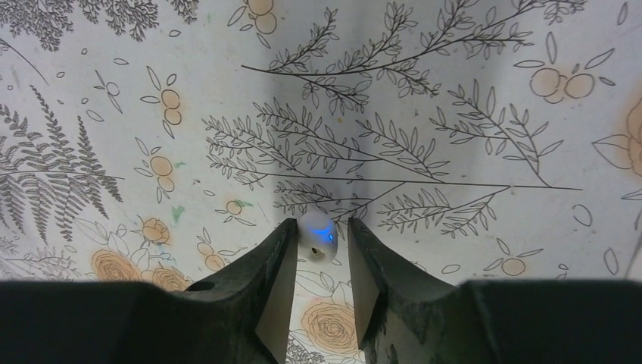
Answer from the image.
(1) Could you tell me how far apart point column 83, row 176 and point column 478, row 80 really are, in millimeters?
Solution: 205 mm.
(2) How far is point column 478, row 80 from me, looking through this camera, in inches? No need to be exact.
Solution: 5 in.
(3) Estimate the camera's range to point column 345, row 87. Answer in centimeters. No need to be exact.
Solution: 13 cm.
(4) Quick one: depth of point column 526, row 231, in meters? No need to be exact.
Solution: 0.13 m.
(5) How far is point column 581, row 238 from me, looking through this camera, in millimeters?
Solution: 128 mm.
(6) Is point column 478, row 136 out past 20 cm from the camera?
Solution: Nope.
